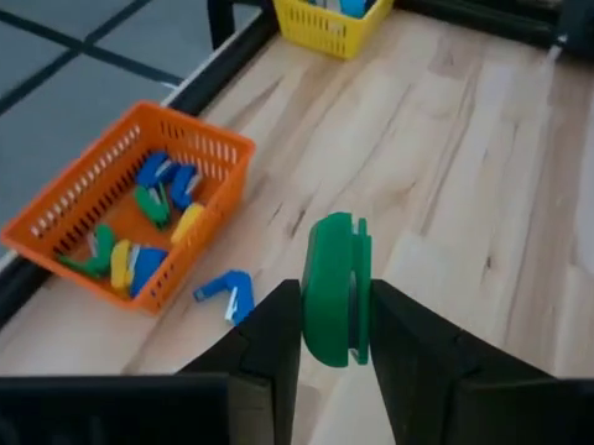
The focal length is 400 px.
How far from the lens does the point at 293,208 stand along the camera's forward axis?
0.344 meters

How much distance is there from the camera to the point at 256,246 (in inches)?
12.70

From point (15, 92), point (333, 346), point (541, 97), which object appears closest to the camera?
point (333, 346)

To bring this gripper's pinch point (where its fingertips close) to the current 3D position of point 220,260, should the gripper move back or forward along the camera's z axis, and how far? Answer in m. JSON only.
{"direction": "forward", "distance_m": 0.206}

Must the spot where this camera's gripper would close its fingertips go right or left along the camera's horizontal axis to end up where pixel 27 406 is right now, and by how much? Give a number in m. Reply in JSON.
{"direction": "left", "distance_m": 0.035}

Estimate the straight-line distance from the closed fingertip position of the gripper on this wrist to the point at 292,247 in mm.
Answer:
214

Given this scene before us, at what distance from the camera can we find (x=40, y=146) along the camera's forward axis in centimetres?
152.7

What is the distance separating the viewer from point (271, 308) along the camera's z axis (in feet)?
0.276

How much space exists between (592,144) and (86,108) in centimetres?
174.5

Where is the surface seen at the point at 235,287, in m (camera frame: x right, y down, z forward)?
(-0.044, 0.046, 0.287)

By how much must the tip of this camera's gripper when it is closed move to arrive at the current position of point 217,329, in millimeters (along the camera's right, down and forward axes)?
(-68, 56, 176)

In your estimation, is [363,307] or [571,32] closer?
[363,307]

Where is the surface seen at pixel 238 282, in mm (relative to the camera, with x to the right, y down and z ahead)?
(-42, 43, 287)

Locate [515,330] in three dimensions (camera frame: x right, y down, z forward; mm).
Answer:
(158, 79, 286)

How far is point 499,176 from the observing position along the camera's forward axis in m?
0.367

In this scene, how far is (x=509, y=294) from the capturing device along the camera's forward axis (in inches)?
11.90

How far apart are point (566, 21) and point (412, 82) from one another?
204 mm

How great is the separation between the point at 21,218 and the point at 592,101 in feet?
1.775

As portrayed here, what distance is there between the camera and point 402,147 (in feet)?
1.261

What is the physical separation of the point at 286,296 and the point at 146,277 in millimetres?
218

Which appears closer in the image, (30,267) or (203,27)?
(30,267)

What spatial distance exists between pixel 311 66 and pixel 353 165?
15.1 cm

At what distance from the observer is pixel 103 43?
6.174 feet

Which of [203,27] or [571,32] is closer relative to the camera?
[571,32]

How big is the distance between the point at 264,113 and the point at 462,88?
0.217 meters

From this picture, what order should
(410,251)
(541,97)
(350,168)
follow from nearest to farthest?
1. (410,251)
2. (350,168)
3. (541,97)

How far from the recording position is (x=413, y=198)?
0.352 m
